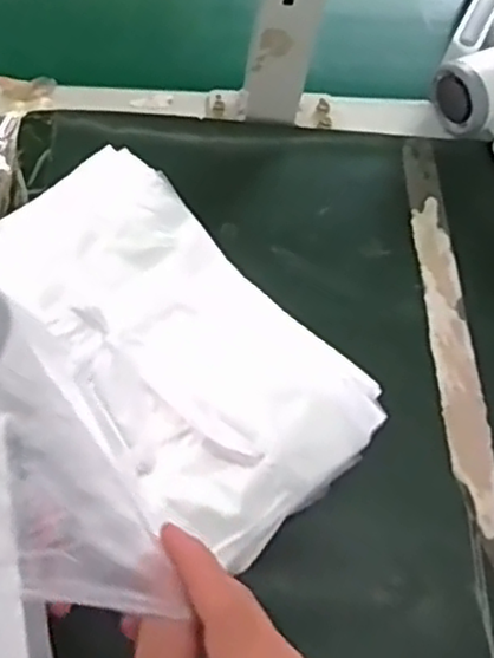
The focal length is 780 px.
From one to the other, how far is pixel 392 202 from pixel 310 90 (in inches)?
4.68

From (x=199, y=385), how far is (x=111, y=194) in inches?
5.18

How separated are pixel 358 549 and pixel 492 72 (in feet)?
1.171

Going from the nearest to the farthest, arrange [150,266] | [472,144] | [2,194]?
[150,266]
[2,194]
[472,144]

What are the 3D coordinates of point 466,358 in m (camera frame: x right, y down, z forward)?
(0.142, 0.014, 0.547)

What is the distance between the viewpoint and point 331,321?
543 mm

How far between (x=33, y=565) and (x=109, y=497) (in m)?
0.039

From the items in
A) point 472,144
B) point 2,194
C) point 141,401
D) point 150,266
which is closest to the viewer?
point 141,401

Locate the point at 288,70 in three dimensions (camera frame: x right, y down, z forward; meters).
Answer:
(0.031, -0.189, 0.549)

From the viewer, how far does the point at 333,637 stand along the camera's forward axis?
0.459 meters

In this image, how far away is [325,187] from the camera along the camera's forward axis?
1.917ft

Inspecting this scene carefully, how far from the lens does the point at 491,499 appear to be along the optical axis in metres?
0.511

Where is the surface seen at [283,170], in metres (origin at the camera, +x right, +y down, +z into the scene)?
(0.027, -0.121, 0.580)

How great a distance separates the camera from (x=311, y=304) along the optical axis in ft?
1.792

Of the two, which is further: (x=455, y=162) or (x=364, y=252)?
(x=455, y=162)

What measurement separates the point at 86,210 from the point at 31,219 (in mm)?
35

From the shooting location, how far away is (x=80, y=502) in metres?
0.323

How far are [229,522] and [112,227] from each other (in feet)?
0.597

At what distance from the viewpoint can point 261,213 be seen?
567 millimetres

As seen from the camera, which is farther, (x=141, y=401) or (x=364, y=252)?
(x=364, y=252)

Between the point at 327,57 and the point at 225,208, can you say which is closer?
the point at 225,208

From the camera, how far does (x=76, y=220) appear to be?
47.4cm

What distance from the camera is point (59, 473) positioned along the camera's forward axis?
1.072 ft
